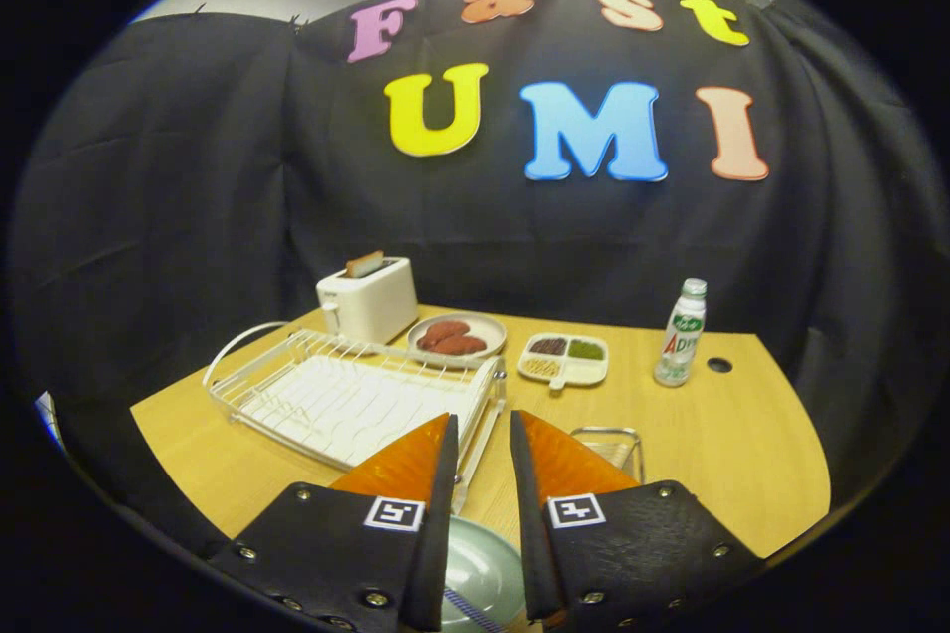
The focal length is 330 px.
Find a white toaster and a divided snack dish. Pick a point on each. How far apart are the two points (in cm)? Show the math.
White toaster: at (368, 299), depth: about 57.9 cm
Divided snack dish: at (564, 357), depth: about 56.0 cm
Offset across the image: about 37.6 cm
Depth offset = 57.9 - 56.0 = 1.9 cm
Distance = sqrt(offset across the image^2 + depth offset^2) = sqrt(37.6^2 + 1.9^2) = 37.6 cm
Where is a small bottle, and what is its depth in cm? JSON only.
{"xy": [680, 332], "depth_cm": 43.0}
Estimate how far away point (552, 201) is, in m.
0.743
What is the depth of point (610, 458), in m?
0.328
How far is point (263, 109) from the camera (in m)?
0.692
